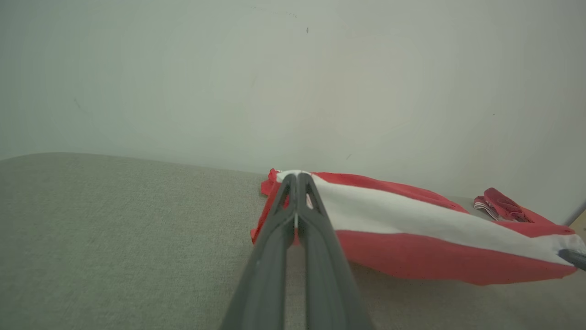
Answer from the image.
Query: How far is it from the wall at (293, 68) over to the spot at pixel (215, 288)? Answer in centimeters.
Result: Somewhere around 43.5 cm.
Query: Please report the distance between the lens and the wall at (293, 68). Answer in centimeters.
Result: 47.1 cm, roughly.
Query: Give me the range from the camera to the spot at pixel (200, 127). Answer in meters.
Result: Roughly 0.490 m from the viewpoint.
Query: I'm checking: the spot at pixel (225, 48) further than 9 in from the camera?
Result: Yes
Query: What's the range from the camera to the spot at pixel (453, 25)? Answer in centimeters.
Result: I'd estimate 47.9 cm.
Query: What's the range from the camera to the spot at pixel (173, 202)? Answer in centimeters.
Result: Depth: 27.7 cm.
